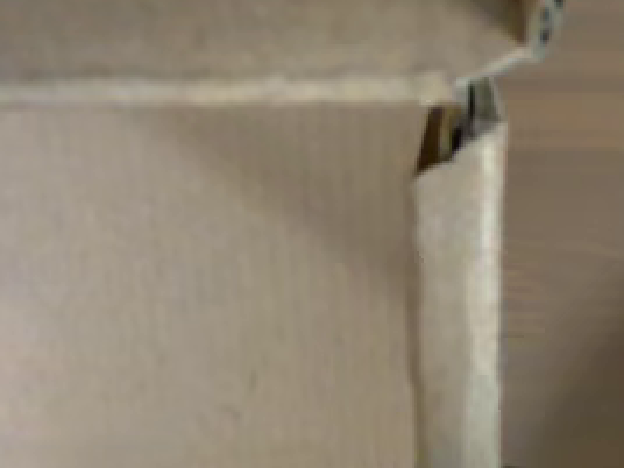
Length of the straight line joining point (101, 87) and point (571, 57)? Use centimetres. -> Roughly 39.3 cm.
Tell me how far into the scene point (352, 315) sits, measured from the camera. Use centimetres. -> About 16.6 cm from the camera.
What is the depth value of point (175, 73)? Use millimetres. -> Around 69 mm.
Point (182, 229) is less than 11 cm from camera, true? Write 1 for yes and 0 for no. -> 0
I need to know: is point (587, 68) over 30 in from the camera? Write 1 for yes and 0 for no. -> 0
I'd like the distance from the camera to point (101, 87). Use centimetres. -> It's roughly 7.0 cm from the lens.
